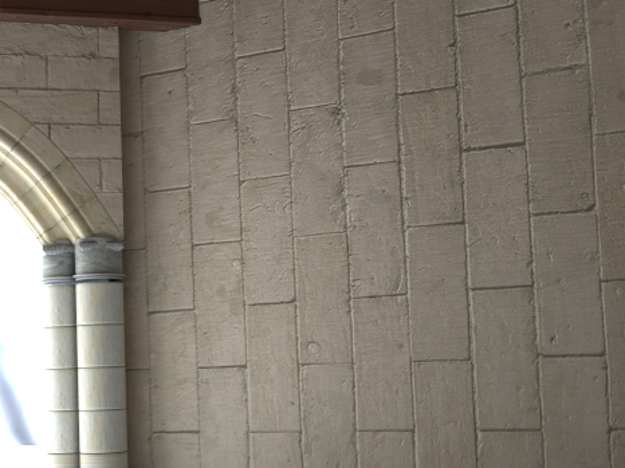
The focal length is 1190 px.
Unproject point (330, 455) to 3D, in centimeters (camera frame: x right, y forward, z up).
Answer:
(9, 606, -114)

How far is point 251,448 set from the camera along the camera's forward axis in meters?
6.26

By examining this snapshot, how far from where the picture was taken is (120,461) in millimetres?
6309

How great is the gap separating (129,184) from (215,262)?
74 centimetres

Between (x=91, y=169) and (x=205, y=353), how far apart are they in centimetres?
118

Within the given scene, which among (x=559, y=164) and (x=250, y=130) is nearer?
(x=559, y=164)

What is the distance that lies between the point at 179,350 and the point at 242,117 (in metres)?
1.32

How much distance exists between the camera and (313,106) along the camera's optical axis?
6301 millimetres

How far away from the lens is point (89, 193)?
646 cm

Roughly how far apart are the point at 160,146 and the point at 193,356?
47.2 inches

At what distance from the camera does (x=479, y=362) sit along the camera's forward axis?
5770mm

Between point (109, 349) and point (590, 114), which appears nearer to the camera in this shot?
point (590, 114)

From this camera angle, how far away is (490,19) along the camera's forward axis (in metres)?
5.92

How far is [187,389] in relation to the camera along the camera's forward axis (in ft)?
21.2

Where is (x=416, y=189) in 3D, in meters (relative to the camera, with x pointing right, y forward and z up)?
(0.51, 6.00, 0.22)

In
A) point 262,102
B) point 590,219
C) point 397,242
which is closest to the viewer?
point 590,219

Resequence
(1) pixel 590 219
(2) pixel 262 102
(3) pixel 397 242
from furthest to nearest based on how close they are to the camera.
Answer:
1. (2) pixel 262 102
2. (3) pixel 397 242
3. (1) pixel 590 219

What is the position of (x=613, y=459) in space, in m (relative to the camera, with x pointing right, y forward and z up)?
(1.37, 5.45, -1.03)

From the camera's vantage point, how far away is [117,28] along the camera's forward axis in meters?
6.64

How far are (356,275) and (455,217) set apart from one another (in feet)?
1.94

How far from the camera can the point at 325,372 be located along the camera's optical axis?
6118 mm

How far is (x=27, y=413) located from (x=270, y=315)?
256cm

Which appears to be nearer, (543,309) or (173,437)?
(543,309)
